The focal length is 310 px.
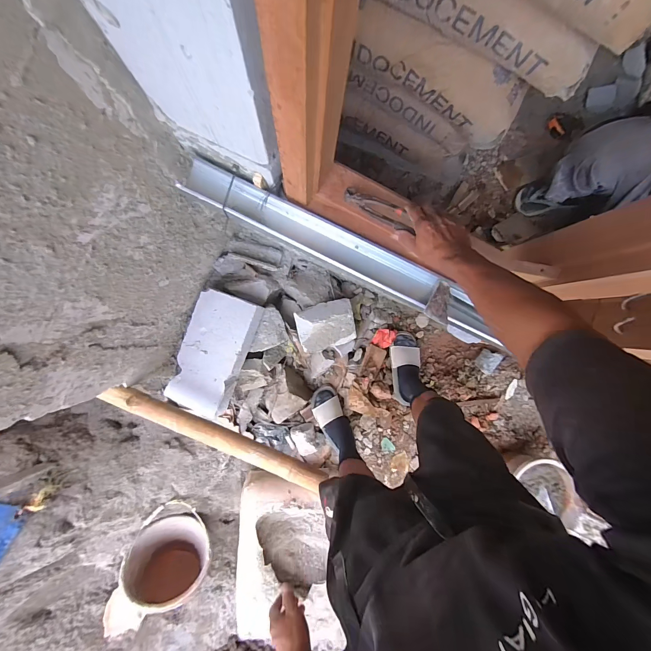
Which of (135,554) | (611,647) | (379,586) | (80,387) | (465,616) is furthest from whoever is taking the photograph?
(135,554)

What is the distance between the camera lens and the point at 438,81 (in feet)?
2.308

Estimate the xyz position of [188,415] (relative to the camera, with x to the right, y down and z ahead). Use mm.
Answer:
(-384, 252, 861)

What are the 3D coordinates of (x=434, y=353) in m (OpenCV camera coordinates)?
(0.413, 0.106, 1.169)

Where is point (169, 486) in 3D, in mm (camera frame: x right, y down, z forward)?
(-547, 564, 1080)

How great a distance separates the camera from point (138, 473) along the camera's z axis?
1007 millimetres

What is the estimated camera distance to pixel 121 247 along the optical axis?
0.595 meters

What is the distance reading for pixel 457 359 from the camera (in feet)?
3.827

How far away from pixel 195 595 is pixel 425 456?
4.079 feet

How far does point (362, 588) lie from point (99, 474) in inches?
34.86

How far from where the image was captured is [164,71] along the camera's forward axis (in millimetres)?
389

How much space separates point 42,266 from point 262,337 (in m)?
0.657

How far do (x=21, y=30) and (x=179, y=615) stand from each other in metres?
1.799

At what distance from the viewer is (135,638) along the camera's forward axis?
123.2 centimetres

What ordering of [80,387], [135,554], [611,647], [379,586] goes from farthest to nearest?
[135,554] > [80,387] > [379,586] > [611,647]

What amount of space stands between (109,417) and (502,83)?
145.2 centimetres

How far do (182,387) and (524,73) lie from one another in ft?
3.904

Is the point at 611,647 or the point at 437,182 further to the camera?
the point at 437,182

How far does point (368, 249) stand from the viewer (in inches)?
24.86

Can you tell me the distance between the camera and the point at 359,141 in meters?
1.001

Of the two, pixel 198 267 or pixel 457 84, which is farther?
pixel 198 267

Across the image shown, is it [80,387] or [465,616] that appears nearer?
[465,616]

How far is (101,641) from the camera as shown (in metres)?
1.197
